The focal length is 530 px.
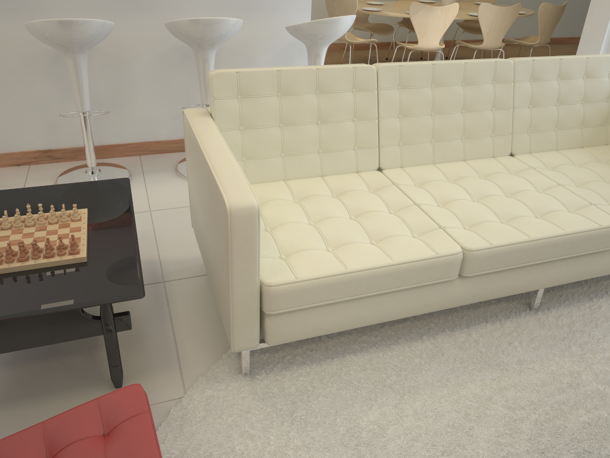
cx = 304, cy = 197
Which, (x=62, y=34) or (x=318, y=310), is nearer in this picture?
(x=318, y=310)

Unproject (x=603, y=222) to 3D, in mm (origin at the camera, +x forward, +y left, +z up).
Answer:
(2211, -1252, -102)

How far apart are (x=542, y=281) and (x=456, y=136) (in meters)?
0.84

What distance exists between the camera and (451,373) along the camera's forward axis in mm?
2003

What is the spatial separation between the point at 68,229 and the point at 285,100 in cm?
104

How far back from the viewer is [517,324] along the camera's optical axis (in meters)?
2.26

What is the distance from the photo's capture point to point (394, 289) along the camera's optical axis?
192 cm

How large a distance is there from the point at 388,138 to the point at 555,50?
661 centimetres

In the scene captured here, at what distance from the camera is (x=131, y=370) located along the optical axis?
6.40 ft

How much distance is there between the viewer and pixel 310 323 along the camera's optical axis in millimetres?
1867

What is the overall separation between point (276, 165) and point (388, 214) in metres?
0.56

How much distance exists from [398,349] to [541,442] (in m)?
0.58

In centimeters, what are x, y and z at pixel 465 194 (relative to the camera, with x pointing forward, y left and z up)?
(240, -73, 2)

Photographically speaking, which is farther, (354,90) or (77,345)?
(354,90)

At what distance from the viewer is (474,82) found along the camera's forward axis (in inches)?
105

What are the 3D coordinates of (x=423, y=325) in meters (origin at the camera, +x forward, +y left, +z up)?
(2.23, -0.50, -0.54)

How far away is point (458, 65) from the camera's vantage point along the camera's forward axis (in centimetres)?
260

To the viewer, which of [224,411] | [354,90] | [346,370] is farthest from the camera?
[354,90]

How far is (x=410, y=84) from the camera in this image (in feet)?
8.32

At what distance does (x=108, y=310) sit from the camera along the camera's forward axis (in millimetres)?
1708

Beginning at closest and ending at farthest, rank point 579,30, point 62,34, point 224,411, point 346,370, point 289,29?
point 224,411, point 346,370, point 62,34, point 289,29, point 579,30

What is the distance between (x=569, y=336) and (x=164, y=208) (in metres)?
2.16
